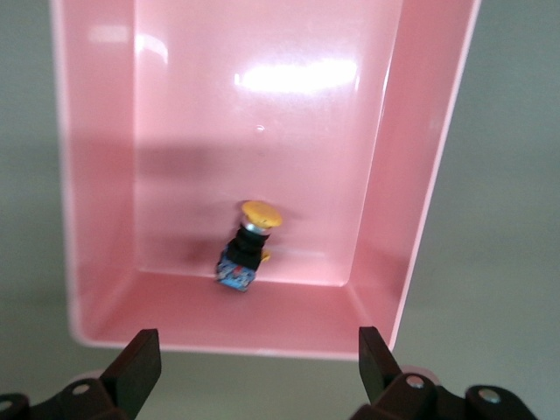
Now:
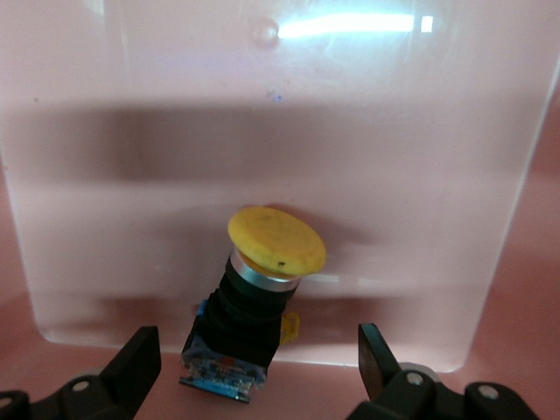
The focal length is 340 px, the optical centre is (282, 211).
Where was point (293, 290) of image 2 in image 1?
[268, 235]
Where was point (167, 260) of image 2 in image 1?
[207, 225]
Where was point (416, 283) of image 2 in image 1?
[323, 238]
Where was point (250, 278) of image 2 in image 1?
[251, 229]
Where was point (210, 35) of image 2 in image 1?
[236, 128]
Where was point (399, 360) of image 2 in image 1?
[317, 279]
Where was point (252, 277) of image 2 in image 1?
[251, 228]
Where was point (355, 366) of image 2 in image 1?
[296, 282]
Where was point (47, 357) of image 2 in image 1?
[141, 274]
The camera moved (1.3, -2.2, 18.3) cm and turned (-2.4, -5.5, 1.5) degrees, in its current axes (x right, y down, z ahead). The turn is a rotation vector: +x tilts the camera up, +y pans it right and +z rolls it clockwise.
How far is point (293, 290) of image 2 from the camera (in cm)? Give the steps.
In image 1: (268, 235)
Lens distortion: small
With the camera's turn undone = (268, 235) rotated by (2.4, 5.5, -1.5) degrees = (301, 221)
Shift in y = 221 - 290 = -69 px
Pixels from centre = 221 - 211 = 10 px
Depth = (focal length * move down - pixels from centre * move ahead) / shift = (340 * (-2.2) - 10 * 18.3) / (-69) = (-748 - 183) / (-69) = -931 / (-69) = 13.5 cm
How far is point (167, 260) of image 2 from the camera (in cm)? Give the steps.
In image 1: (207, 225)
Lens distortion: small
With the camera's turn undone = (207, 225) rotated by (2.4, 5.5, -1.5) degrees = (241, 212)
Shift in x = 241 - 167 = 74 px
Pixels from centre = 241 - 282 = -41 px
Depth = (focal length * move right - pixels from centre * move ahead) / shift = (340 * 1.3 - (-41) * 18.3) / 74 = (442 - (-750.3)) / 74 = 1192.3 / 74 = 16.1 cm
